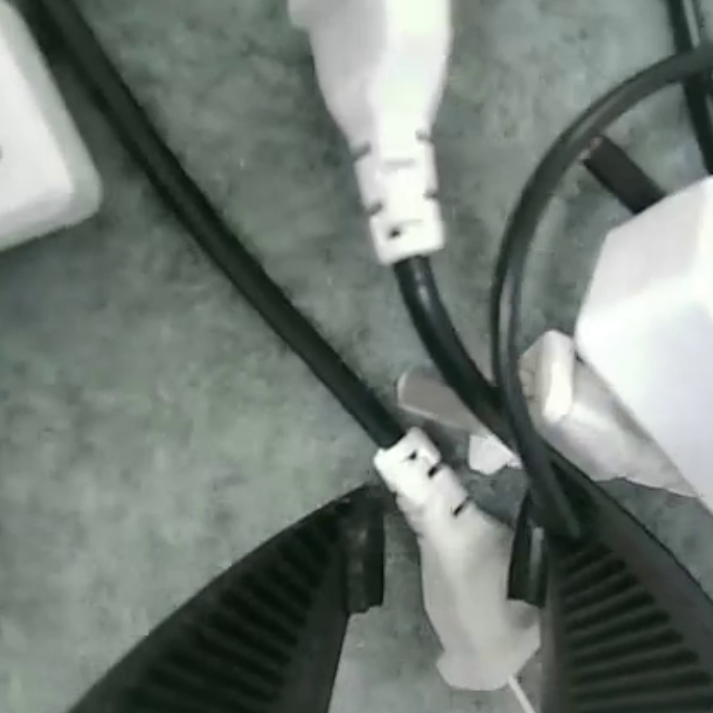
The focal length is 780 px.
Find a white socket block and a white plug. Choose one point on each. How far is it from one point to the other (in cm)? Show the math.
White socket block: at (703, 334), depth ≈ 9.6 cm
White plug: at (487, 632), depth ≈ 12.4 cm
Offset in the image plane ≈ 5.2 cm
Depth offset = 12.4 - 9.6 = 2.8 cm
Straight-line distance = √(offset in the image plane² + depth offset²) = √(5.2² + 2.8²) = 5.9 cm
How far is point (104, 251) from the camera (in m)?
0.11
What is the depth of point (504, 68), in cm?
11.7
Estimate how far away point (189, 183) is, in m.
0.11
